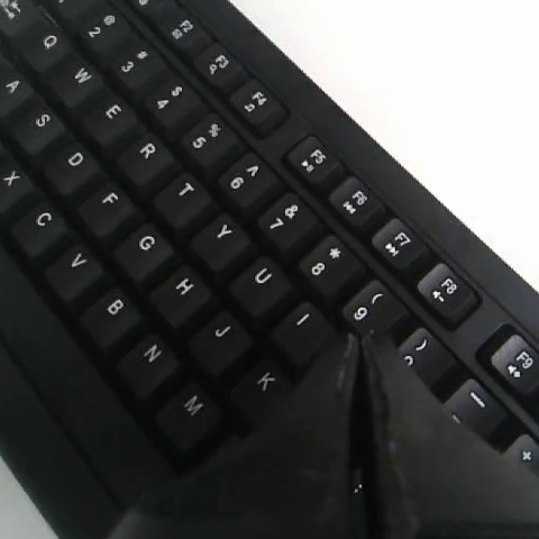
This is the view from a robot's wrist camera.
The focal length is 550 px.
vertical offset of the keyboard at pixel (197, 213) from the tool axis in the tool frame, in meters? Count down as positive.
-0.024
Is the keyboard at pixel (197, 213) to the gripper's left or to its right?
left
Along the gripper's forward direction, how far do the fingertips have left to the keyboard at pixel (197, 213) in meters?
0.063
